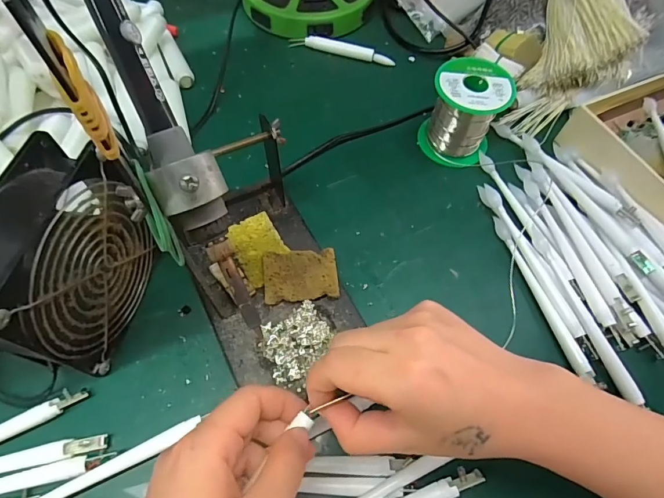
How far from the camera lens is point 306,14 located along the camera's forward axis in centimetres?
43.0

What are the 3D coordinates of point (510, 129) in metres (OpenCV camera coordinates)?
(0.176, -0.118, 0.393)

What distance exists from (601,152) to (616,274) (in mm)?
115

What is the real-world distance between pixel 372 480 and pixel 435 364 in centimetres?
11.4

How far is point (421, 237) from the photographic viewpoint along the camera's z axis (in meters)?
0.35

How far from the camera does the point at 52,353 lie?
227mm

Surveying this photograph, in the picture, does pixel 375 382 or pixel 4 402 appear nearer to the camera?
pixel 375 382

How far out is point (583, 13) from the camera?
0.37 metres

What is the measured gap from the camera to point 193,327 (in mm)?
302

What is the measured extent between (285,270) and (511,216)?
0.673 ft

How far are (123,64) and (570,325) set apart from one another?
33.1cm

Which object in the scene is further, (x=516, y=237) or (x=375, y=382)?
(x=516, y=237)

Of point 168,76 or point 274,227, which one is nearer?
point 274,227

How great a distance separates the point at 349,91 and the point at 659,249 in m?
0.31

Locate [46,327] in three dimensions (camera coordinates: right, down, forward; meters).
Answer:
(-0.155, 0.043, 0.216)

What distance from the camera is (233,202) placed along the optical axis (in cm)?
34.1

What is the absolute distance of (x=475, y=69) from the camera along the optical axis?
343 mm

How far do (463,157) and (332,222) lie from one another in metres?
0.15

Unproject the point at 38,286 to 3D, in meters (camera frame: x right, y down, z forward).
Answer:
(-0.151, 0.019, 0.204)

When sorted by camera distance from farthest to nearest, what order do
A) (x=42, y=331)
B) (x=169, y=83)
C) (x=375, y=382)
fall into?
1. (x=169, y=83)
2. (x=42, y=331)
3. (x=375, y=382)

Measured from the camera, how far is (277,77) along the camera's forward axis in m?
0.43

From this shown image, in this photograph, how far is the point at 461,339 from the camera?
0.21 metres

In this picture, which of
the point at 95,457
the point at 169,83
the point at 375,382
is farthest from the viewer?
the point at 169,83
